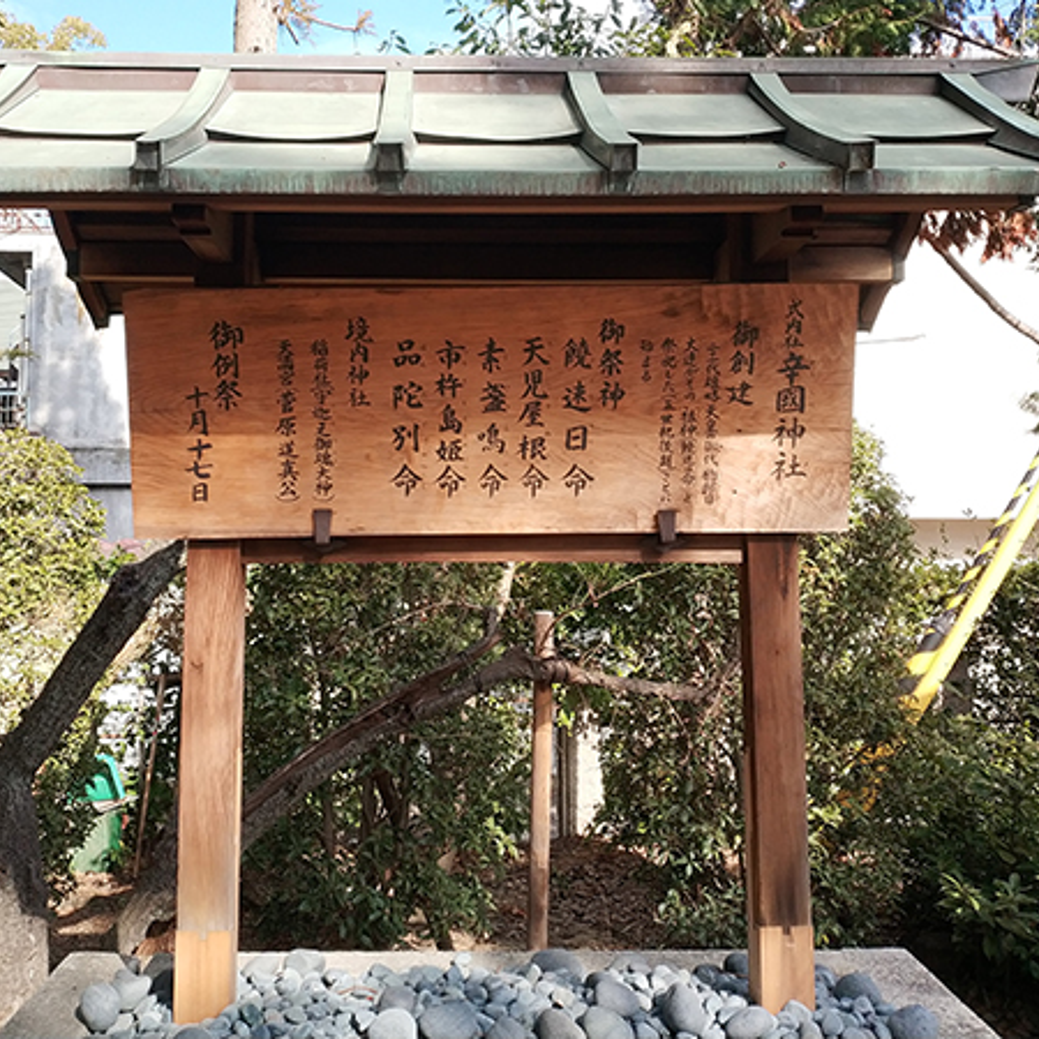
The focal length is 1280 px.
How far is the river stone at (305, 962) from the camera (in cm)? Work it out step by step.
Opposite edges: (283, 962), (326, 962)
Physical size ≈ 11.2 cm
Size in the image = 326 - 283 = 43 px
Depth = focal length * physical size / size in the image = 1280 * 11.2 / 43 = 333.4 cm
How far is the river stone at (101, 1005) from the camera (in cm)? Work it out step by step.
Opposite edges: (99, 982), (99, 1034)
Physical size ≈ 12.2 cm
Size in the image = 1034 - 982 = 52 px
Depth = focal length * physical size / size in the image = 1280 * 12.2 / 52 = 300.3 cm
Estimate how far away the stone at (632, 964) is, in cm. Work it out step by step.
Opposite edges: (609, 966), (651, 967)
Physical size ≈ 10.9 cm
Size in the image = sqrt((651 - 609)^2 + (967 - 966)^2) = 42 px
Depth = focal length * physical size / size in the image = 1280 * 10.9 / 42 = 332.2 cm
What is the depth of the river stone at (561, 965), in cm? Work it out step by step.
Opposite edges: (532, 955), (584, 970)
Physical size ≈ 14.2 cm
Size in the image = sqrt((584 - 532)^2 + (970 - 955)^2) = 54 px
Depth = focal length * physical size / size in the image = 1280 * 14.2 / 54 = 336.6 cm
